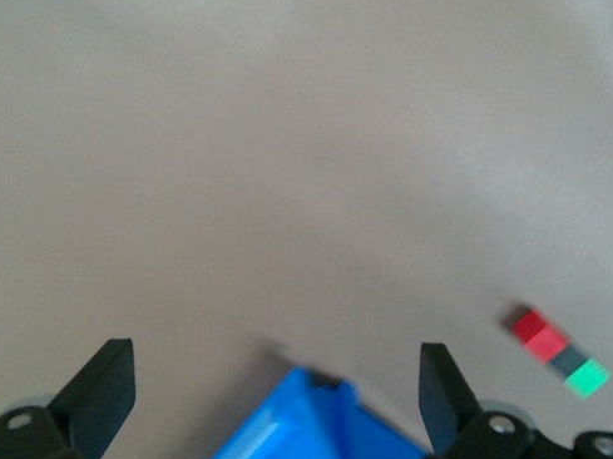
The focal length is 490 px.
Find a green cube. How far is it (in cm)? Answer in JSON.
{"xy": [589, 378], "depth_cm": 50.0}
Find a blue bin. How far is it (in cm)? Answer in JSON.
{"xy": [320, 432], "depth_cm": 43.9}
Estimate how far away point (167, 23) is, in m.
0.450
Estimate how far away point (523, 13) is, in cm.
44.3
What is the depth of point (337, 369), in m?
0.540
